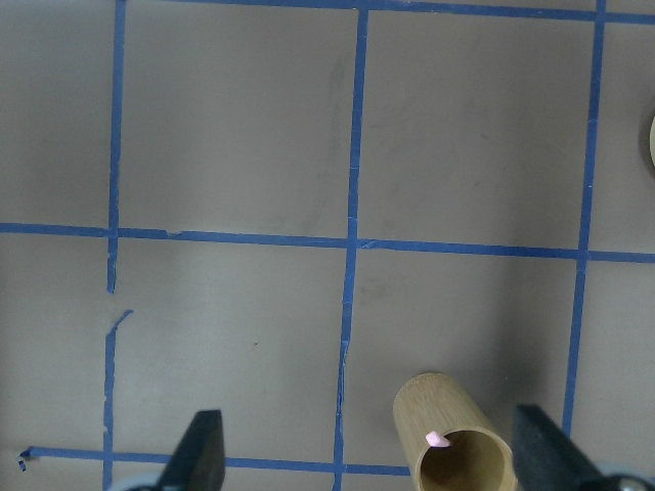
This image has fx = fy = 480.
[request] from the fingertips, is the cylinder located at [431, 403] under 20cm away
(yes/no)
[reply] No
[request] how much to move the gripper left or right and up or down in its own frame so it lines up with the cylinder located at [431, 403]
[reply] Right 7.8cm; down 11.1cm
